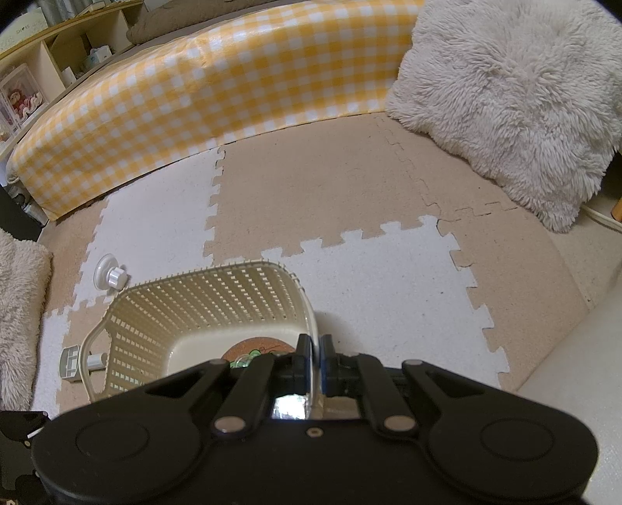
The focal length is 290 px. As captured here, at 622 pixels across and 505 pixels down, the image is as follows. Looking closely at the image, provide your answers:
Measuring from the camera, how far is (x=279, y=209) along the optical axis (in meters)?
0.371

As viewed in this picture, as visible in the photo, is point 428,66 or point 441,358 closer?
point 441,358

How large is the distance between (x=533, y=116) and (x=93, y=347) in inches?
24.91

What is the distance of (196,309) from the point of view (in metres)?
0.257

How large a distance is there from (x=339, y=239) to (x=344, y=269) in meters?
0.041

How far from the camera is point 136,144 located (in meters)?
0.434

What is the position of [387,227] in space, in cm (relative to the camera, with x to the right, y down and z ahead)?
(8.0, -4.9, 32.6)

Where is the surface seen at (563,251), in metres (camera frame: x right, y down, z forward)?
(0.310, -0.022, 0.267)

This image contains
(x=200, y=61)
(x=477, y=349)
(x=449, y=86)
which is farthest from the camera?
(x=200, y=61)

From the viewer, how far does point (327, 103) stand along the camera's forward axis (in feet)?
1.519

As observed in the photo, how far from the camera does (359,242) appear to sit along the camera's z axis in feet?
1.053

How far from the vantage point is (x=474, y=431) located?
0.046 metres

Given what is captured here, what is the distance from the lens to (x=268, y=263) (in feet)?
0.683

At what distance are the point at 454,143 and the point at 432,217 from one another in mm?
129

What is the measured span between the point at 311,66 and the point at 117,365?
48.2cm

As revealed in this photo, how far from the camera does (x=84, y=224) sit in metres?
0.471

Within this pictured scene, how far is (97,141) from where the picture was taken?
0.392 meters

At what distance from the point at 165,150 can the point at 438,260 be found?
0.511m

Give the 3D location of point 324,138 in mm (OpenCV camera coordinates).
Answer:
(11, -217, 447)

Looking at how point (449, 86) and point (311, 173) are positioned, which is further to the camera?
point (311, 173)

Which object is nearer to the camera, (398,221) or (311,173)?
(398,221)

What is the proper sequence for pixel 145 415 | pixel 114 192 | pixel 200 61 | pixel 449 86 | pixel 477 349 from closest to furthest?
pixel 145 415 → pixel 477 349 → pixel 449 86 → pixel 200 61 → pixel 114 192

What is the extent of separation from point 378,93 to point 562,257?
1.341 feet
